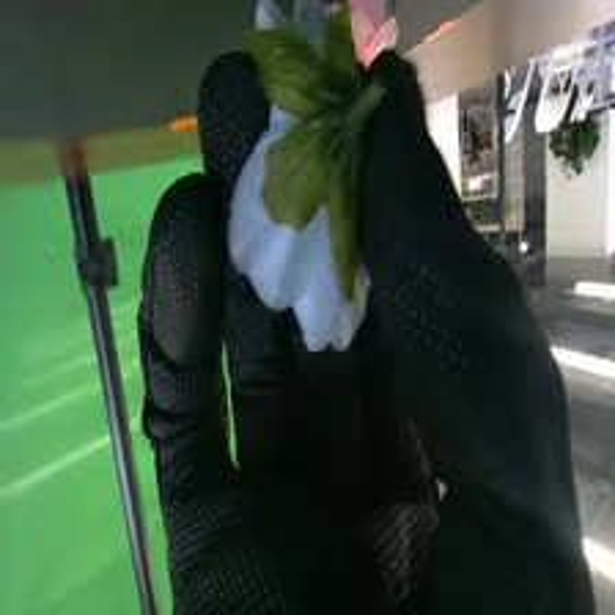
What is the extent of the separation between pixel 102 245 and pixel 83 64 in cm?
22.8

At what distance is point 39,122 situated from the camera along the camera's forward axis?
18.2cm

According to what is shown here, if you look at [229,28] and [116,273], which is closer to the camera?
[229,28]

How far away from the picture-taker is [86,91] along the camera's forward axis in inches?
6.57

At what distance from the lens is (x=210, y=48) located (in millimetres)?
163

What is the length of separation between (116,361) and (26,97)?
0.768 ft

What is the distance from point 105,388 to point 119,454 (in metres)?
0.047

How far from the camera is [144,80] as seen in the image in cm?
17.3

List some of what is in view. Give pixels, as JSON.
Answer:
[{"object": "white flower", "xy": [281, 248]}]

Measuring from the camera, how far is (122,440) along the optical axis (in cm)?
36.0

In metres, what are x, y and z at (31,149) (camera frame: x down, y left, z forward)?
(-0.061, 0.193, 0.213)

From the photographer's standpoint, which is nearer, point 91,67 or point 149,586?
point 91,67

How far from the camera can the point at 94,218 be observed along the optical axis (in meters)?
0.338

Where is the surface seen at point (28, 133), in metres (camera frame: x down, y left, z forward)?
(-0.060, 0.174, 0.190)

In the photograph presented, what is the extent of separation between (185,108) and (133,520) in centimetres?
30.0

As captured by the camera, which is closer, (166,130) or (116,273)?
(166,130)

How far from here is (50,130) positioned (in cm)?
19.2

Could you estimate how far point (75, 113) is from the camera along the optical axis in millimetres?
184
